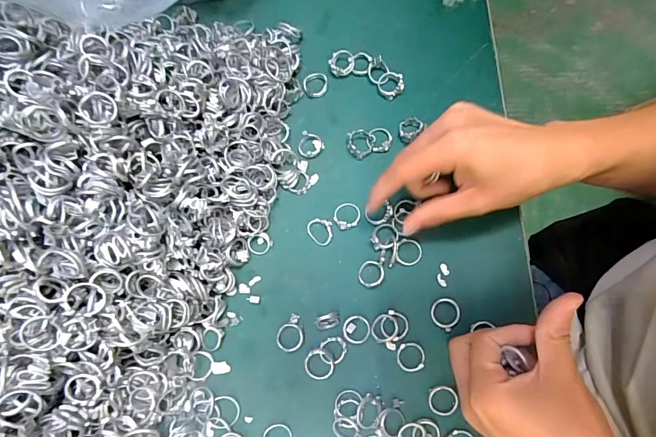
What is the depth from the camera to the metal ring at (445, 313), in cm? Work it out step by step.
Opposite edges: (446, 297), (446, 333)
Real size across the view ≈ 2.7 cm
Size in pixels = 333 - 297 = 36 px
Focal length ≈ 390 px
Distance = focal length * real size / size in pixels = 390 * 2.7 / 36 = 29.2 cm
